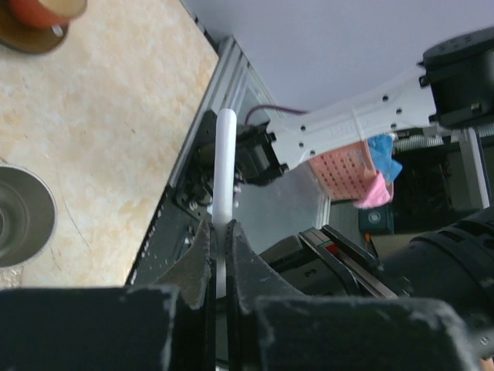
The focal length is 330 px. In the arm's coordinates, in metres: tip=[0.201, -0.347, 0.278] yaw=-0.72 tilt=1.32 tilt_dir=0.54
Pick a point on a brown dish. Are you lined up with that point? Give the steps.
Brown dish: at (30, 40)
Going straight down, the gripper lands at: (47, 253)
Gap right in the image: about -0.028 m
Gap up in the image: about 0.212 m
Image right, in the arm's axes = (cos(yaw), sin(yaw)) = (cos(-0.72), sin(-0.72)) = (0.752, -0.659)
Image up, in the arm's axes = (-sin(yaw), cos(yaw)) = (0.659, 0.752)
Move = gap right * image right + gap up * image up = -0.028 * (0.752, -0.659) + 0.212 * (0.659, 0.752) = (0.119, 0.178) m
Goal = tip + move = (0.201, -0.347) + (0.119, 0.178) = (0.320, -0.169) m
Distance to move = sqrt(0.119^2 + 0.178^2) = 0.214 m
Lined up (within 0.02 m)? 0.214 >= 0.02, so no
